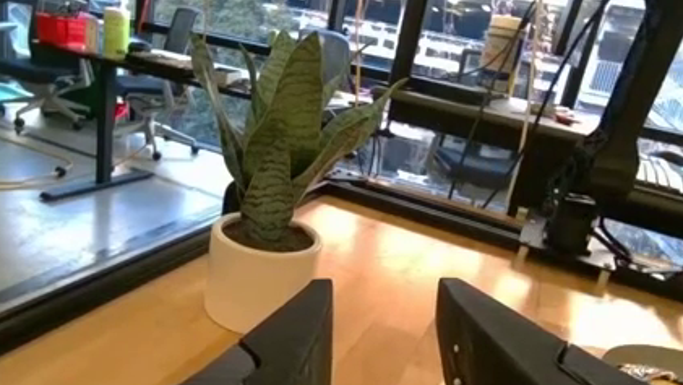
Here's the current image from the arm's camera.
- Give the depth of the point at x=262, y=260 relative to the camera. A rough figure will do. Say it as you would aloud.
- four hundred thirteen millimetres
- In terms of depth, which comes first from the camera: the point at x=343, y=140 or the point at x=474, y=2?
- the point at x=343, y=140
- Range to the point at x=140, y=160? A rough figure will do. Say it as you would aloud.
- three thousand five hundred forty-one millimetres
